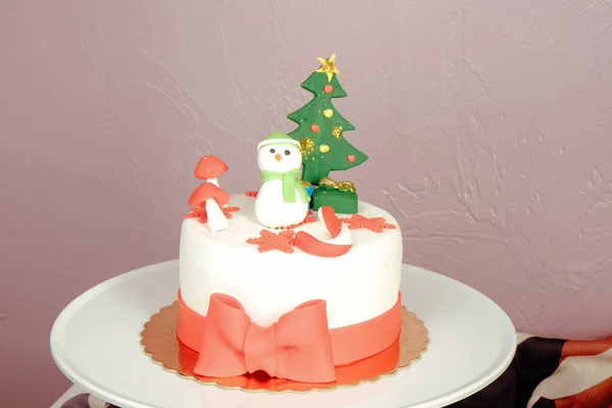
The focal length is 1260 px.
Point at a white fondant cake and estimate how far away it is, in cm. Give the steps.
Position in the image: (290, 272)
Opposite edges: (180, 262), (400, 274)
Size in the image = √((400 - 180)² + (274 - 262)²) = 220 px
Physical size ≈ 19.6 cm
Depth = focal length · physical size / size in the image = 1260 · 19.6 / 220 = 112.3 cm
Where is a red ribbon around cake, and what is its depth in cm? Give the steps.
Position in the image: (281, 341)
Opposite edges: (179, 339), (393, 341)
Size in the image = √((393 - 179)² + (341 - 339)²) = 214 px
Physical size ≈ 18.8 cm
Depth = focal length · physical size / size in the image = 1260 · 18.8 / 214 = 110.7 cm
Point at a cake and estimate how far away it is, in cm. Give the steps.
Position in the image: (290, 257)
Opposite edges: (265, 370), (333, 55)
Size in the image = √((333 - 265)² + (370 - 55)²) = 322 px
Physical size ≈ 29.1 cm
Depth = focal length · physical size / size in the image = 1260 · 29.1 / 322 = 113.9 cm
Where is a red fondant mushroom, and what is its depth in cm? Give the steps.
Position in the image: (211, 204)
Opposite edges: (200, 185), (223, 228)
Size in the image = √((223 - 200)² + (228 - 185)²) = 49 px
Physical size ≈ 4.6 cm
Depth = focal length · physical size / size in the image = 1260 · 4.6 / 49 = 118.3 cm
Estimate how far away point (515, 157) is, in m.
1.459
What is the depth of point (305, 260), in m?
1.097
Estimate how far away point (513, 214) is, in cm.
147.5
